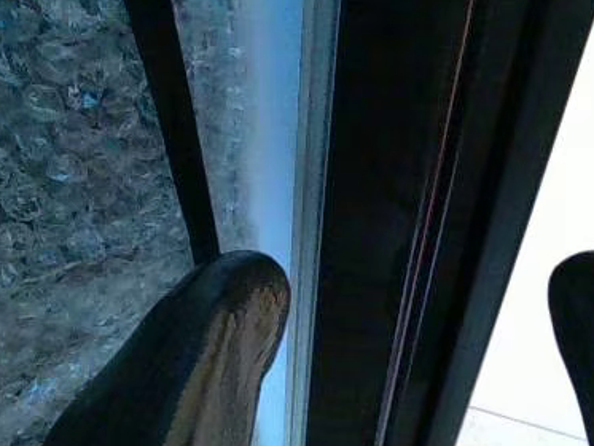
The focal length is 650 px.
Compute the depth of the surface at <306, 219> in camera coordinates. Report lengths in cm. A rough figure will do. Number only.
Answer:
17
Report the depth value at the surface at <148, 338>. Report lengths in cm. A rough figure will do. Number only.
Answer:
7
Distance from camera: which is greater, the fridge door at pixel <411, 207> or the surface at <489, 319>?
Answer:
surface at <489, 319>
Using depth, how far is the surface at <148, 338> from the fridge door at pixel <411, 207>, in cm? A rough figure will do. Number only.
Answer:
9
